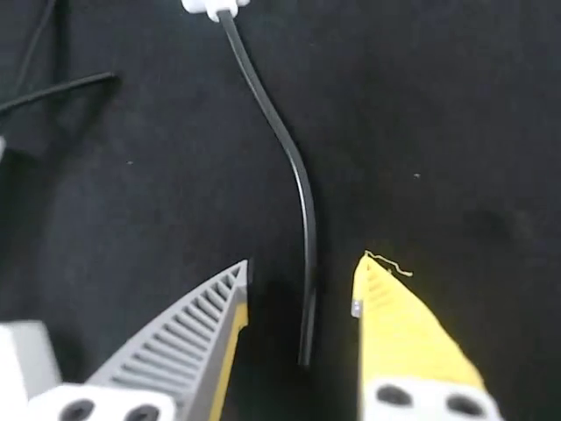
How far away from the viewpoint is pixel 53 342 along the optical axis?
120mm

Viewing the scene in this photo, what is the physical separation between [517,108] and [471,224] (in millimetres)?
55

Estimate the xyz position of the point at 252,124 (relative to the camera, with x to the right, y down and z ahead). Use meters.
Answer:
(-0.007, -0.029, 0.145)

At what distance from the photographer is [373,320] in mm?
99

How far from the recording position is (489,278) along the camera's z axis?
0.462 feet

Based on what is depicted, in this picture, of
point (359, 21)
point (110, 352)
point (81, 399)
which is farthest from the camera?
point (359, 21)

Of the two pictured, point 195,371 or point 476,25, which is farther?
point 476,25

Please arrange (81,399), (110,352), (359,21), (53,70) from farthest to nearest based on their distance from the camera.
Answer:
(359,21) → (53,70) → (110,352) → (81,399)

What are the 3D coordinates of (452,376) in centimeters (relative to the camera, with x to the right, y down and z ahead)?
(3.6, 3.4, 8.0)

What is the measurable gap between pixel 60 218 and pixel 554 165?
0.18m

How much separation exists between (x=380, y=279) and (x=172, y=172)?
0.08m

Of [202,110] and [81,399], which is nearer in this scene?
[81,399]

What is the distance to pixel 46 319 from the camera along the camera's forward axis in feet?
0.40

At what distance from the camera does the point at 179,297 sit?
12.7 centimetres

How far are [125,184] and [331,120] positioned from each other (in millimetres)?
77

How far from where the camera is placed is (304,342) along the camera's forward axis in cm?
12.8

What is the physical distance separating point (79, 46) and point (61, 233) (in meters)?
0.07

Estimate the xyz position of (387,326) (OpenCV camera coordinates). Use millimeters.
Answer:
(28, 29, 96)

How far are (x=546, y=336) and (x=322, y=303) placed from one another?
3.13 inches

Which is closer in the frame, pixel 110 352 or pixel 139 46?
pixel 110 352

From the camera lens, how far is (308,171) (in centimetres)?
14.3

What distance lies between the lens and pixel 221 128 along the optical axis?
0.14 m

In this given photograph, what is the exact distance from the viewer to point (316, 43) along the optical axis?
0.16m
